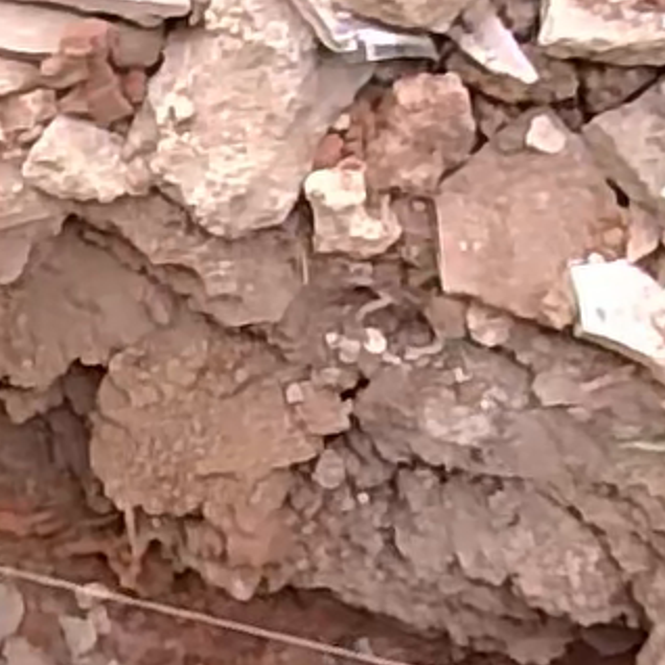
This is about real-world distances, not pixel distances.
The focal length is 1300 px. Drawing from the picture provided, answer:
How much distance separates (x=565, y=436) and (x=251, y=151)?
0.179 meters

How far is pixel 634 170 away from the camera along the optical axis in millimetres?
482

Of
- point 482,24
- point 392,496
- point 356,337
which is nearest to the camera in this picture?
point 482,24

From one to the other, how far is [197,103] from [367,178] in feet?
0.221

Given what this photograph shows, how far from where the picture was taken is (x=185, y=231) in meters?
0.488

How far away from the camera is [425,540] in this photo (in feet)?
1.984

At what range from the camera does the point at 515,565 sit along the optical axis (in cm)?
57.9

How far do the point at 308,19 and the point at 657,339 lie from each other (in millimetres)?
174

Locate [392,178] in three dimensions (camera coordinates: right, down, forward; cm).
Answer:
(2.1, -5.4, 45.3)

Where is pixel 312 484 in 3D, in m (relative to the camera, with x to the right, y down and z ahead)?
(-0.009, 0.067, 0.589)

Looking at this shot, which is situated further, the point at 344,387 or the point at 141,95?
the point at 344,387

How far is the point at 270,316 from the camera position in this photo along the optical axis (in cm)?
50.9

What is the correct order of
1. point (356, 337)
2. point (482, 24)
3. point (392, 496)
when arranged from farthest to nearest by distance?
point (392, 496), point (356, 337), point (482, 24)

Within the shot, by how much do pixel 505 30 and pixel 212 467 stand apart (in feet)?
0.763

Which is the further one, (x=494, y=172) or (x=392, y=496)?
(x=392, y=496)

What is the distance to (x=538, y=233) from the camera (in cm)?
48.3

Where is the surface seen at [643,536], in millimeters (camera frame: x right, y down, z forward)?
(126, 82, 552)

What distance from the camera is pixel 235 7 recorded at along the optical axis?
44.7cm

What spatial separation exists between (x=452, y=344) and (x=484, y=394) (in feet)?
0.080

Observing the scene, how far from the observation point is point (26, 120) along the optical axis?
471 millimetres

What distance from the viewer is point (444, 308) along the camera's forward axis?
1.677 ft

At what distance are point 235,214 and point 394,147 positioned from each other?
0.209ft

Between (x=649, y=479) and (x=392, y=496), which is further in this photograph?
(x=392, y=496)
